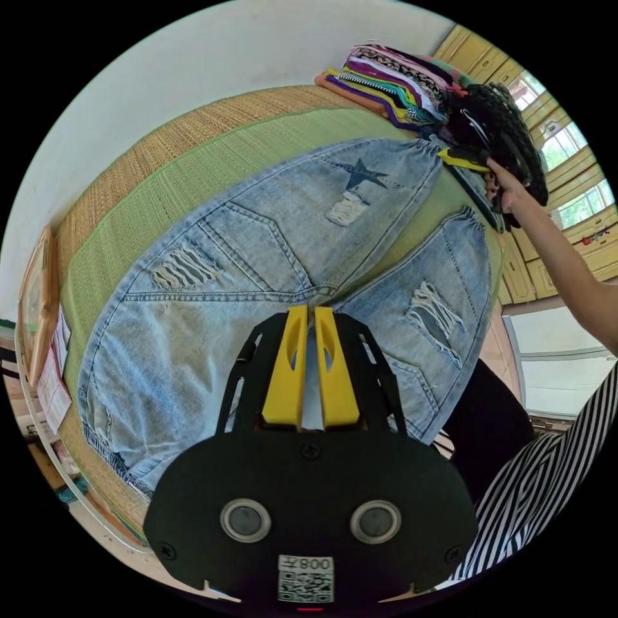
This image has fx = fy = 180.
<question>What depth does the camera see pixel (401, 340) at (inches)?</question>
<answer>That's 8.6 in.</answer>
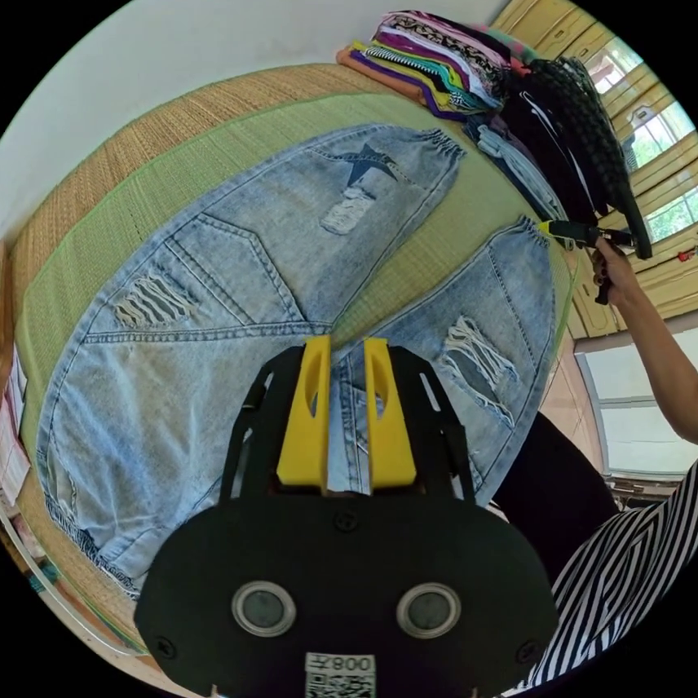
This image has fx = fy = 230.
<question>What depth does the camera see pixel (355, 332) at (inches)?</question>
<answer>That's 8.4 in.</answer>
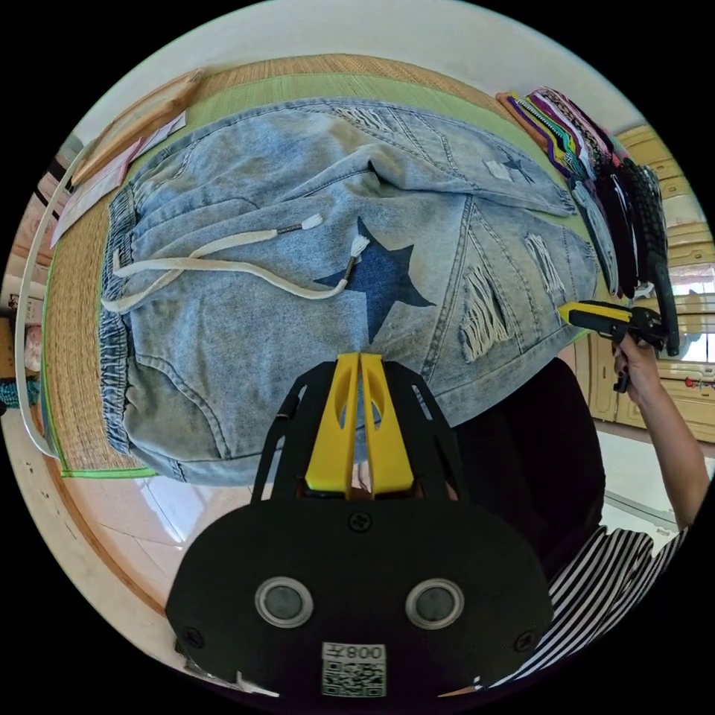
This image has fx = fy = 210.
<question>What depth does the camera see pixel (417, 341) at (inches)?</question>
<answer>That's 7.2 in.</answer>
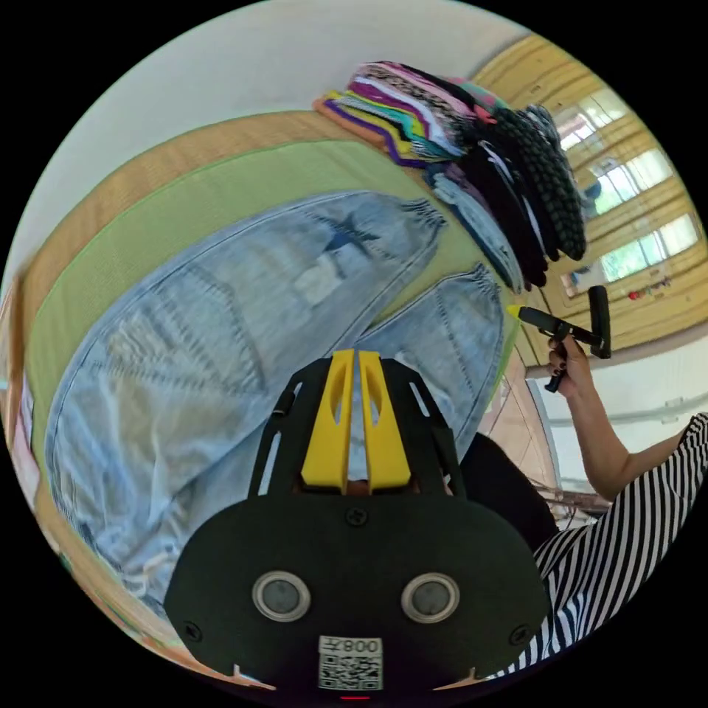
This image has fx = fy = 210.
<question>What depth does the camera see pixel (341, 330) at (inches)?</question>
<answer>That's 9.6 in.</answer>
